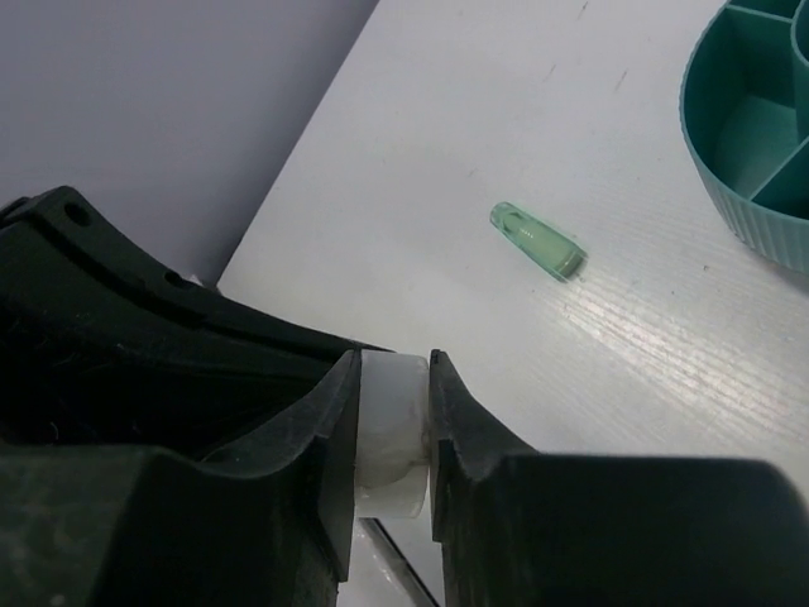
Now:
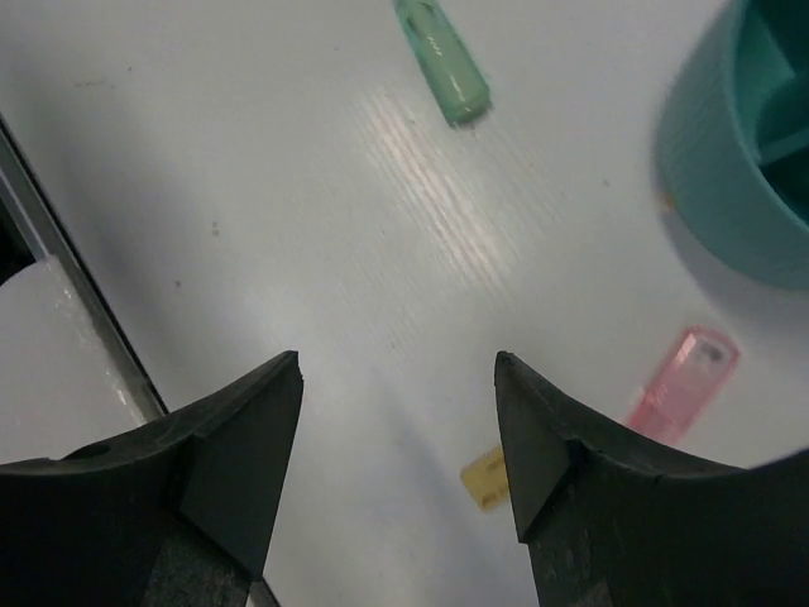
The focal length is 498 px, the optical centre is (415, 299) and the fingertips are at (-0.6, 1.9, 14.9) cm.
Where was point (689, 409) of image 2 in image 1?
out of view
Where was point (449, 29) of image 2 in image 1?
[533, 220]
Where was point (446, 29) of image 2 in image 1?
[531, 221]
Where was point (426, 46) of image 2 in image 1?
[521, 236]
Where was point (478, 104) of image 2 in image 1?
[572, 257]
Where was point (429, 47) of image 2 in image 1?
[523, 236]
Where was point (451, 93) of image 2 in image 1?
[549, 259]
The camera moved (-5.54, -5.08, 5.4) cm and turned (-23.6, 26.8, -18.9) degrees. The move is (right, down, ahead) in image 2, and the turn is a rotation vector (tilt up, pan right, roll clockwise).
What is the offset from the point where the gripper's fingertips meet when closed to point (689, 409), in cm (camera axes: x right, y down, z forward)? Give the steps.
Match in image 1: out of view, so can't triangulate
Depth by eye ≈ 24.1 cm
Right of the camera ≈ 13.4 cm
Down from the camera ≈ 5.4 cm
From the fingertips = (right, down, depth) - fingertips = (13.4, 5.4, 24.1) - (-0.6, 1.9, 14.9) = (14.0, 3.5, 9.2) cm
Would closing now pinch that exact spot? no
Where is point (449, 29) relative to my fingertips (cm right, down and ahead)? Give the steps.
Match in image 1: (533, 220)
Lens distortion: small
Without the rotation = (533, 220) rotated by (23.6, -26.8, 18.9) degrees = (357, -6)
Shift in x = 357 - 449 = -92 px
Pixels from centre = 357 - 415 = -58 px
Depth = (focal length · move right - pixels from centre · move ahead) / shift = (498 · (-5.54) - (-58) · 5.4) / (-92) = (-2758.92 - (-313.2)) / (-92) = -2445.72 / (-92) = 26.6 cm
Right of the camera ≈ 1.8 cm
Down from the camera ≈ -14.6 cm
From the fingertips = (right, down, depth) - fingertips = (1.8, -14.6, 26.6) - (-0.6, 1.9, 14.9) = (2.4, -16.5, 11.7) cm
Would closing now pinch that exact spot? no
